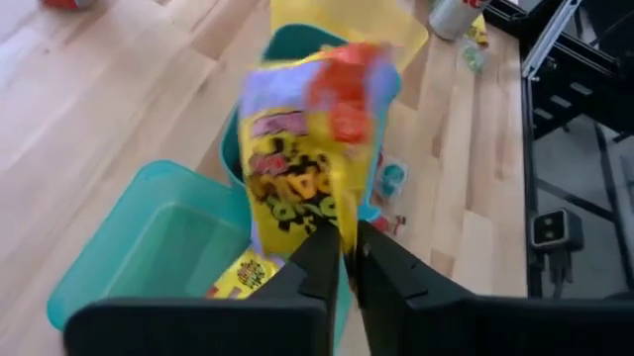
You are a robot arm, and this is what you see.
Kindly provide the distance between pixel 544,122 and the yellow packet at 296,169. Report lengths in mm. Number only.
862

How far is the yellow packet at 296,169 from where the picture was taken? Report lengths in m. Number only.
0.105

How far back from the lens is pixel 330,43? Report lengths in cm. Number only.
35.1

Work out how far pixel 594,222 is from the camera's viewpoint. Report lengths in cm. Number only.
184.8

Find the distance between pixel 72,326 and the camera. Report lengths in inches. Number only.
1.4

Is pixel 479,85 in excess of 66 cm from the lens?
no

